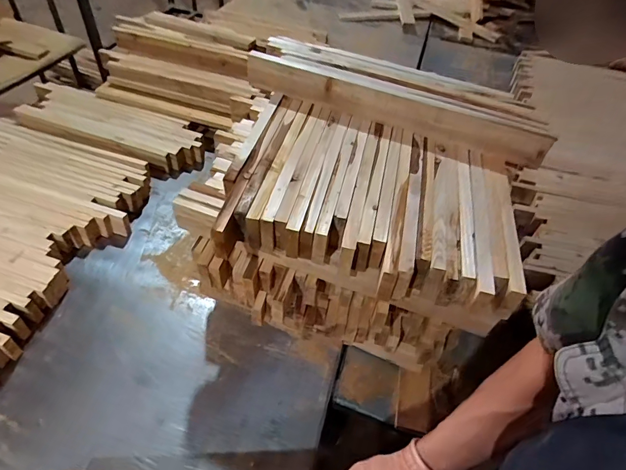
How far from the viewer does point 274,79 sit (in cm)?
72.0

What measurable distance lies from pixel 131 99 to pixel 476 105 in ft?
3.25

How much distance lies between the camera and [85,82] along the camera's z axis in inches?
86.43

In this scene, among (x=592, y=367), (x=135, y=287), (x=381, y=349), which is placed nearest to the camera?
(x=592, y=367)

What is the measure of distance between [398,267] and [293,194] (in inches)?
7.05

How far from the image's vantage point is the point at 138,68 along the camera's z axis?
4.060 ft

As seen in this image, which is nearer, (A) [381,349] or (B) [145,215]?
(A) [381,349]

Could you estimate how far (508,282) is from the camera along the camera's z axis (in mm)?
486

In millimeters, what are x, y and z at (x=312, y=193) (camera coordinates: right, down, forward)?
(-1, -58, 560)

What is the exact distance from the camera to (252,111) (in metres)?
0.81

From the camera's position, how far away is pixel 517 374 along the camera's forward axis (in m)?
0.45

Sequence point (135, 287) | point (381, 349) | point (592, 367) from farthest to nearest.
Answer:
point (135, 287) > point (381, 349) > point (592, 367)

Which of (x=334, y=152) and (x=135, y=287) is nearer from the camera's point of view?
(x=334, y=152)

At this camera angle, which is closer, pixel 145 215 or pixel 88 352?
pixel 88 352

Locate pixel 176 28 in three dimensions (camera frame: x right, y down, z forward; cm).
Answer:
(-43.1, -65.1, 125.0)

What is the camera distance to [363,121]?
70.8 centimetres

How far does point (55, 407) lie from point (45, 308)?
19.9cm

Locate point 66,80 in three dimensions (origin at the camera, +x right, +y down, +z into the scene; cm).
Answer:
(-134.3, -84.4, 216.0)

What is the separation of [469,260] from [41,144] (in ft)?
3.56

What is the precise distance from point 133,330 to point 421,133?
657 millimetres

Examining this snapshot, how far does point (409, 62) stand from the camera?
6.200 feet

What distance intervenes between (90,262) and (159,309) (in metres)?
0.22

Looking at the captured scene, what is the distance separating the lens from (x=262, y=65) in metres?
0.72
